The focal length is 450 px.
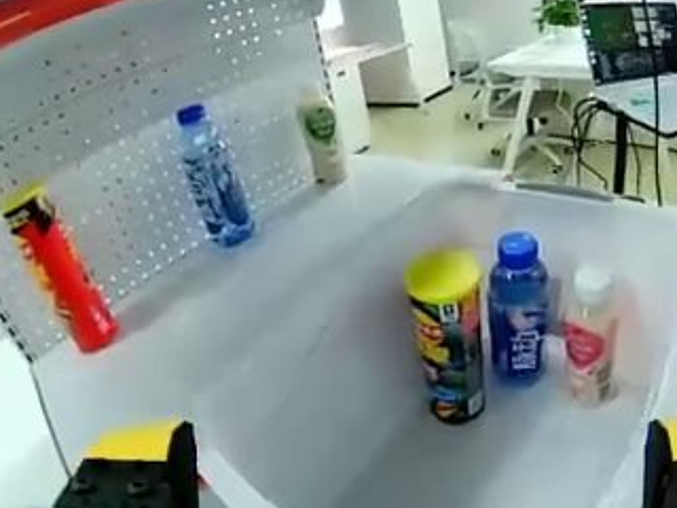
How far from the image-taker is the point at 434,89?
4.47 metres

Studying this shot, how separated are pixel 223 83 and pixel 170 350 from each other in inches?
16.62

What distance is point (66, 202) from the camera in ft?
1.77

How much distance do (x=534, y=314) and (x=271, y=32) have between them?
2.007 ft

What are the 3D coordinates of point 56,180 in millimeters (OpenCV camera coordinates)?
(-396, -87, 522)

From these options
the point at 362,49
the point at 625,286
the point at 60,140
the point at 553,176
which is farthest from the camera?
the point at 362,49

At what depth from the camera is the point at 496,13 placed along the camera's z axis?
4.13 meters

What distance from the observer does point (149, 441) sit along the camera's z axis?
96 millimetres

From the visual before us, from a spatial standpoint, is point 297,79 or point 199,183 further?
point 297,79

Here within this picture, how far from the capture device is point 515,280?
0.41 meters

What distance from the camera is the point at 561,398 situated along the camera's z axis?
464mm

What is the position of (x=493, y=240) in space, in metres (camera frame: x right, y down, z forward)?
(0.180, -0.015, 0.496)

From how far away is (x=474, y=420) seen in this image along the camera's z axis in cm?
48.2

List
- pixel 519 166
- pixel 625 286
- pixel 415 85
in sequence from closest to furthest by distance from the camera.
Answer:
pixel 625 286 → pixel 519 166 → pixel 415 85

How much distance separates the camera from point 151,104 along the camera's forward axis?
1.952ft

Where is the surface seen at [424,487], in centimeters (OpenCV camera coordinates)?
(8.1, 25.4, 42.8)

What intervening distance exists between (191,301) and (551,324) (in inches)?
17.70

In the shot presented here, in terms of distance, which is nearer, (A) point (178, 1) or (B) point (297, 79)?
(A) point (178, 1)

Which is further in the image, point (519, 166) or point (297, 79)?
point (519, 166)

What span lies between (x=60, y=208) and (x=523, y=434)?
0.66 meters

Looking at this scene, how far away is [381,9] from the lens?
400.8 cm

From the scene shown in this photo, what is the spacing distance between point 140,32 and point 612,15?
97.1cm

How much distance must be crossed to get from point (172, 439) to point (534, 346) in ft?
1.45
